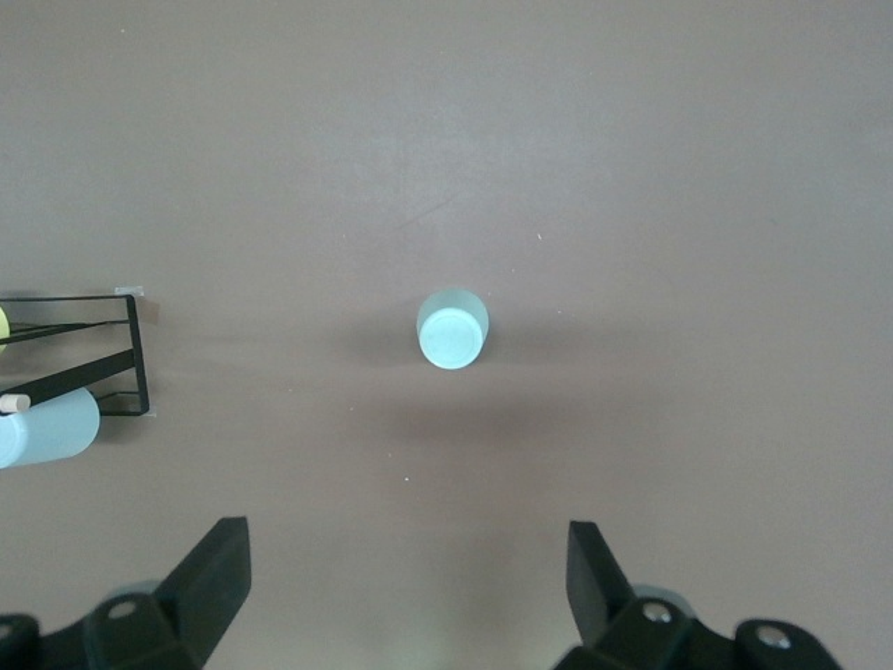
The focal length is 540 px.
Along the hand's own axes, what displacement gets it to the light blue cup near (454,320)?
a) 0.017 meters to the right / 0.038 meters down / 0.318 meters forward
b) 0.017 meters to the right / 0.038 meters up / 0.318 meters forward
Answer: b
